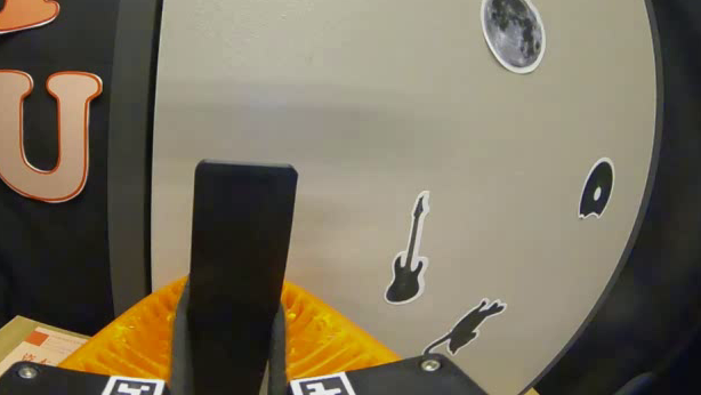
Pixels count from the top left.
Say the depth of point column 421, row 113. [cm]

14.5 cm.

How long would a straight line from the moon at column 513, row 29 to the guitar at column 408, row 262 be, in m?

0.127 m.

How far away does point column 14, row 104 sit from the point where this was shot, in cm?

45.7 cm.

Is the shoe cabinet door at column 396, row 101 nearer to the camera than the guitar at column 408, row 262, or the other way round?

The shoe cabinet door.

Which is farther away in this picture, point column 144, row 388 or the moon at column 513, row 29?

The moon at column 513, row 29.

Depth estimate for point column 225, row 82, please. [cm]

12.2 cm.

